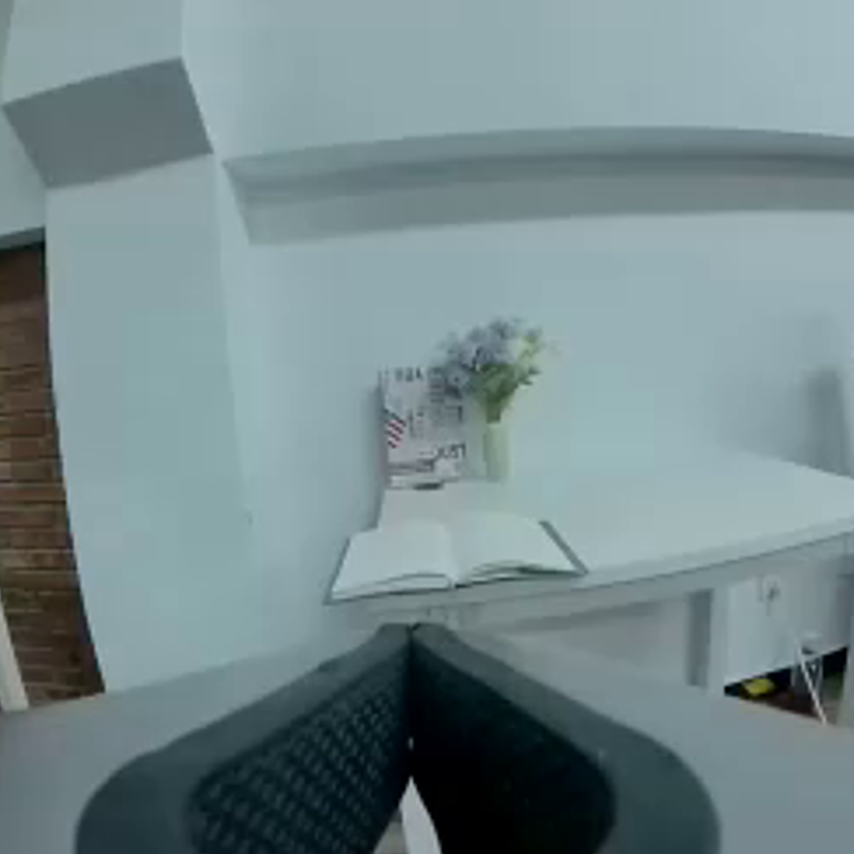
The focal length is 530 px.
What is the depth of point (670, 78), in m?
1.024
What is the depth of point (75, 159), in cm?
95.3
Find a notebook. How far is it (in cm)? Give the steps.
Pixel: (467, 547)
Endpoints: (340, 563), (560, 540)
Size in the image = √((560 - 340)² + (563 - 540)²) = 221 px
Real size ≈ 30.0 cm
Depth = focal length × real size / size in the image = 530 × 30.0 / 221 = 71.9 cm
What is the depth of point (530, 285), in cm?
117.9
